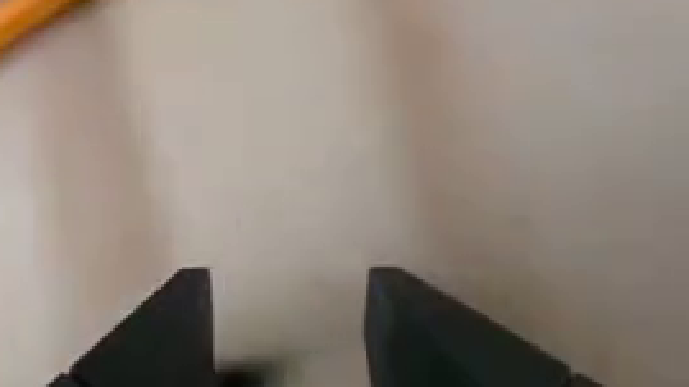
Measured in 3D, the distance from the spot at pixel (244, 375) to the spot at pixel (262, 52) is 2.0 inches.
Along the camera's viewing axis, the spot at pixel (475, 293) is 4.6 inches out.
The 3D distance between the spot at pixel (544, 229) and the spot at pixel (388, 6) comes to 1.5 inches.
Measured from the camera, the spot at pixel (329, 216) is 4.9 inches away.
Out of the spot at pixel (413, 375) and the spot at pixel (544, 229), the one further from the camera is the spot at pixel (544, 229).
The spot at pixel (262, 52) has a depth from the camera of 5.0 inches.
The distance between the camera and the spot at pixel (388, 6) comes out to 4.8 inches.
